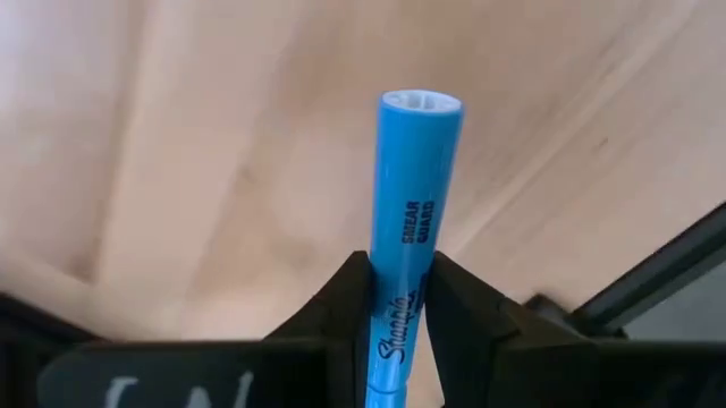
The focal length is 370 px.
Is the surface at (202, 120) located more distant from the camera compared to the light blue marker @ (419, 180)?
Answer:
yes
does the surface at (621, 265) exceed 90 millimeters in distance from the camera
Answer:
yes
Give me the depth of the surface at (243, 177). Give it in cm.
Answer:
approximately 14.6 centimeters
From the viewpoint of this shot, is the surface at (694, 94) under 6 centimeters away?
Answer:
no
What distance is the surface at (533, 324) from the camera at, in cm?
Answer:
approximately 6.4 centimeters
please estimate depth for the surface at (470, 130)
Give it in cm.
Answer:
approximately 12.5 centimeters
